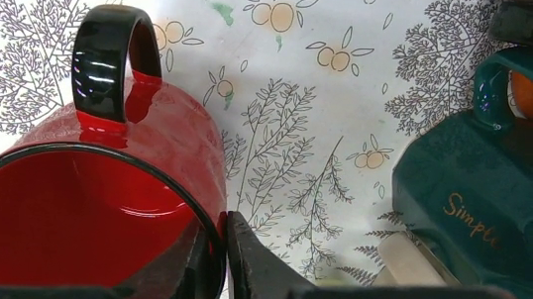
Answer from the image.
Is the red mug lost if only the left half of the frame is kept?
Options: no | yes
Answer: no
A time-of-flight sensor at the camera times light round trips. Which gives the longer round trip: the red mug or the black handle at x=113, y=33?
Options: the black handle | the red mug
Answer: the red mug
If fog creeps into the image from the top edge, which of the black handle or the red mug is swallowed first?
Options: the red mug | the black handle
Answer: the black handle
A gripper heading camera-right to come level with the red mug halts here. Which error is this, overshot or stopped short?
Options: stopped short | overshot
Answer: overshot
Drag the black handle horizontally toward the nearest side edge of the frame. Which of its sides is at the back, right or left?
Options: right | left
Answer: right
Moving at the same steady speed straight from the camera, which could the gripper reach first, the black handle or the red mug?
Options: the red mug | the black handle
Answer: the black handle
